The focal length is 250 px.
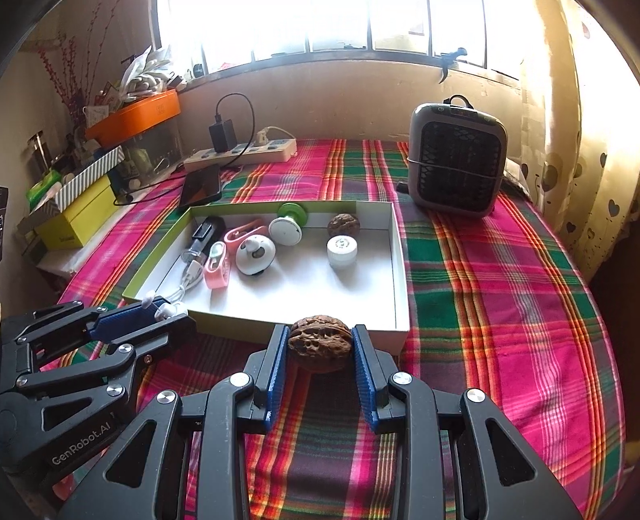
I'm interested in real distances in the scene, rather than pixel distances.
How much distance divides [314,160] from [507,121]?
49.3 cm

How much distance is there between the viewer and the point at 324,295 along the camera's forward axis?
0.204 m

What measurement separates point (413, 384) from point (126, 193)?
0.649m

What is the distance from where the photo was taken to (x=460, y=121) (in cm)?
20.0

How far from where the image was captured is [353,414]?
5.27 inches

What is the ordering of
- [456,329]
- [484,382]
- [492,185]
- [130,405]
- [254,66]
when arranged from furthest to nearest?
[254,66] → [492,185] → [456,329] → [484,382] → [130,405]

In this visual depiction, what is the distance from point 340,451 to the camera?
116mm

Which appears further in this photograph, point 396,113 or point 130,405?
point 396,113

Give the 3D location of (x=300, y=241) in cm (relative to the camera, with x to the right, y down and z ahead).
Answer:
(-2.1, -1.9, 25.6)

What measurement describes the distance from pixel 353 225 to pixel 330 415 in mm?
165

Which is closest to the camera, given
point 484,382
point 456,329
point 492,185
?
point 484,382

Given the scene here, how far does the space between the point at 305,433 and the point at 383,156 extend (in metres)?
0.445

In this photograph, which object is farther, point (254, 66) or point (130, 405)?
point (254, 66)

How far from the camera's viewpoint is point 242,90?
1.613 feet

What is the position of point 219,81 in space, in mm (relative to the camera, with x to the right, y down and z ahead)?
(-255, -460, 476)

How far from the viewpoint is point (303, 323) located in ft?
0.363

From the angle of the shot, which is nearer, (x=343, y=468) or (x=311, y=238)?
(x=343, y=468)

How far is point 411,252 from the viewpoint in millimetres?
235

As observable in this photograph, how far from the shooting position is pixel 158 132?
0.477 metres

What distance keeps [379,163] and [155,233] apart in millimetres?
383

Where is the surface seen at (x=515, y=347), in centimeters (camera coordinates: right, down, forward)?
(15.9, 6.9, 14.6)

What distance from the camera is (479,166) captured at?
0.218 metres

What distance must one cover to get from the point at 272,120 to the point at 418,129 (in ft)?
1.418
